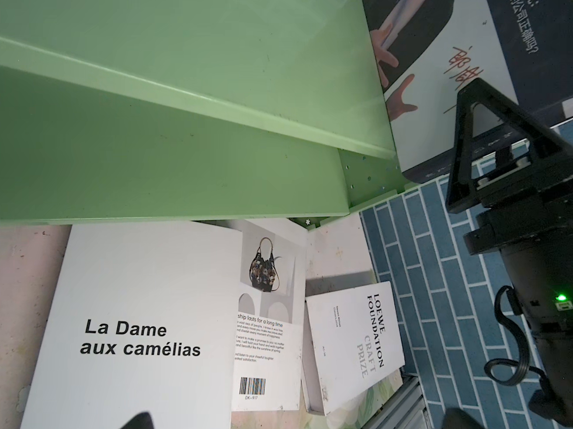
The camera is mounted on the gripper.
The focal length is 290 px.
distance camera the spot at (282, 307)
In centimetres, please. 42 cm.
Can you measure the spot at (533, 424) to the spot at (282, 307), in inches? 23 in.
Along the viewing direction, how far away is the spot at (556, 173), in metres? 0.13 m.
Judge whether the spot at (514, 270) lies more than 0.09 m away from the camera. Yes.
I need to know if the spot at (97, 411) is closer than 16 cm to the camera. No.
